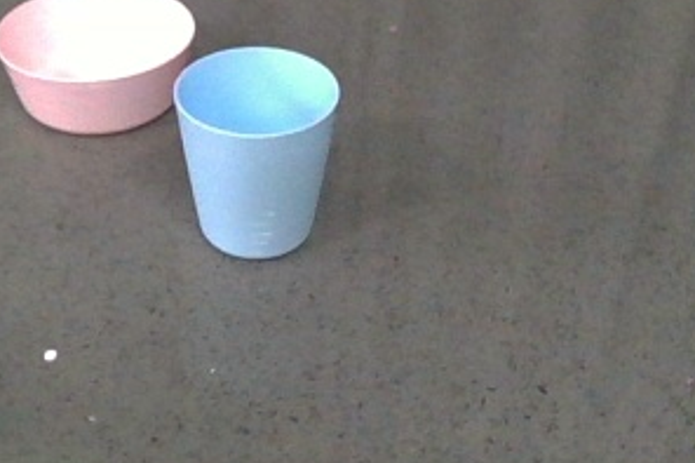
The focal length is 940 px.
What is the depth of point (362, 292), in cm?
43.6
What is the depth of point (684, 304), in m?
0.43
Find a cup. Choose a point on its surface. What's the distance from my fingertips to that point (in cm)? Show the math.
Where the fingertips would meet: at (313, 336), depth ≈ 10.0 cm
Cup: at (257, 109), depth ≈ 47.4 cm
Ahead = object depth - fingertip depth = 47.4 - 10.0 = 37.4 cm
Right of the fingertips ≈ 0.1 cm
Down from the fingertips ≈ -3.1 cm
Total distance = sqrt(ahead^2 + right^2 + down^2) = sqrt(37.4^2 + 0.1^2 + (-3.1)^2) = 37.5 cm
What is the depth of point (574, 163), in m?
0.52
